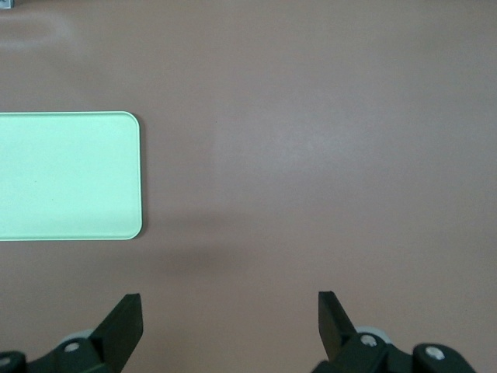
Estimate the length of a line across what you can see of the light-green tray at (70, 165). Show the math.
True size ≈ 26.8 cm
Edges: (69, 113), (71, 239)
Size in the image = √((71 − 69)² + (239 − 113)²) = 126 px
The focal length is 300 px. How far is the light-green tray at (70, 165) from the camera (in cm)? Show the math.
Depth = focal length × true size / size in the image = 300 × 26.8 / 126 = 63.8 cm
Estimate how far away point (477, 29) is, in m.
0.61
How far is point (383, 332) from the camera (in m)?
0.65
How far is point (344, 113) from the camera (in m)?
0.62
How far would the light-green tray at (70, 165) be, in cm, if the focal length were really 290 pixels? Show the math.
Depth = focal length × true size / size in the image = 290 × 26.8 / 126 = 61.7 cm
